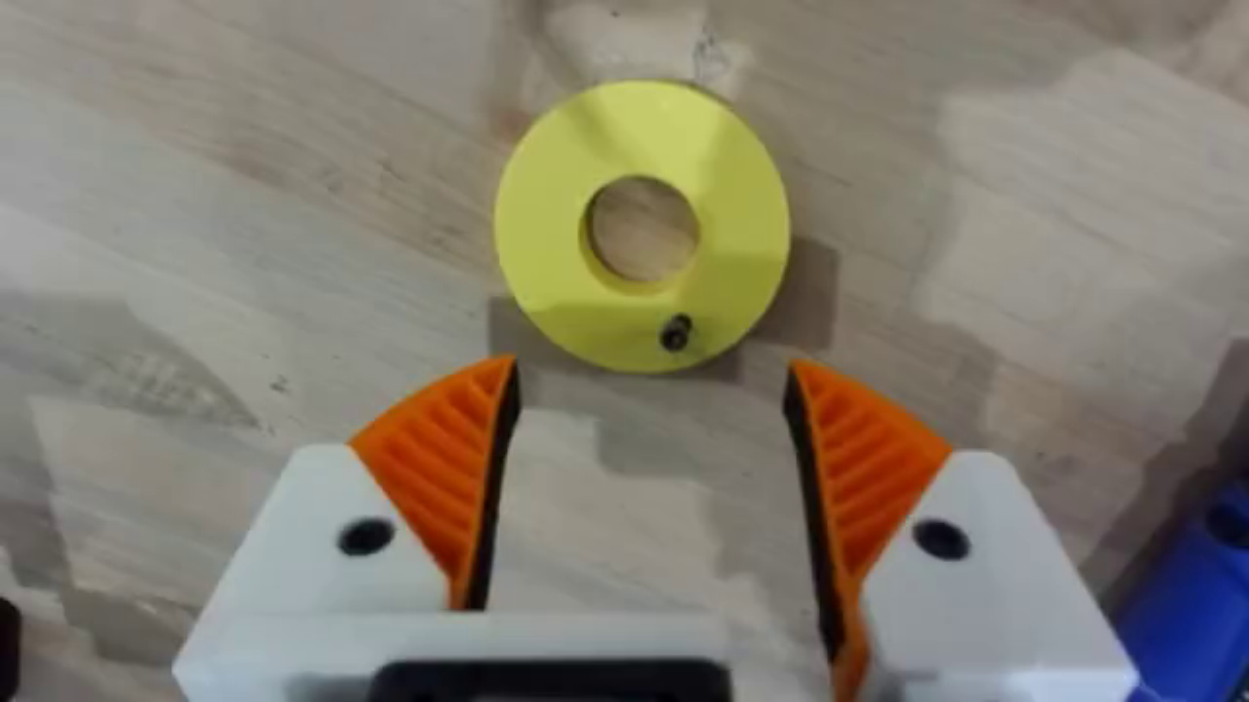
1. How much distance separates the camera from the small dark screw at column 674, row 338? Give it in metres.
0.221 metres
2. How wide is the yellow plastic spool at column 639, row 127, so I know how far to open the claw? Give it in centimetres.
8.9 centimetres
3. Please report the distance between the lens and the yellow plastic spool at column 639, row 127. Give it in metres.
0.202 metres
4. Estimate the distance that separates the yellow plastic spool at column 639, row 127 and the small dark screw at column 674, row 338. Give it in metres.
0.064 metres
